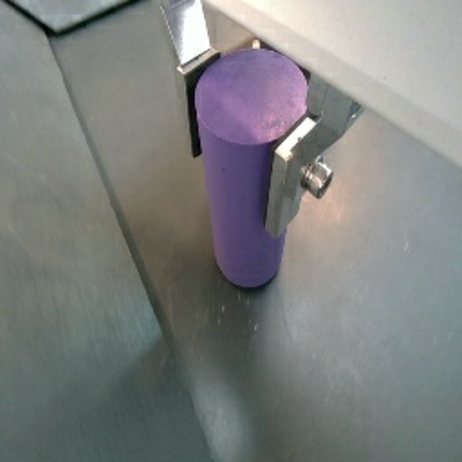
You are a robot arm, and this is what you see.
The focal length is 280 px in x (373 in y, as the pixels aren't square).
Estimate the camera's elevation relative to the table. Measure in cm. It's 18.4 cm up.
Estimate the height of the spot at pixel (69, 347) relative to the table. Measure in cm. It's 5.0 cm up.
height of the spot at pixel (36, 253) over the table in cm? It's 5.4 cm up.
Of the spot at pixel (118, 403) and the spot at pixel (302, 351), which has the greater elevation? It's the spot at pixel (118, 403).
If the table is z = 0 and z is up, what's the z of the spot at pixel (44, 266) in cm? It's 5.2 cm up.
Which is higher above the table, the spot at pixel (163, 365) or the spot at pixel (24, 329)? It's the spot at pixel (24, 329).
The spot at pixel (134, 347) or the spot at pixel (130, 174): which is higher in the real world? The spot at pixel (134, 347) is higher.
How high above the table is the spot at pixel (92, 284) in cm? Its height is 3.6 cm.
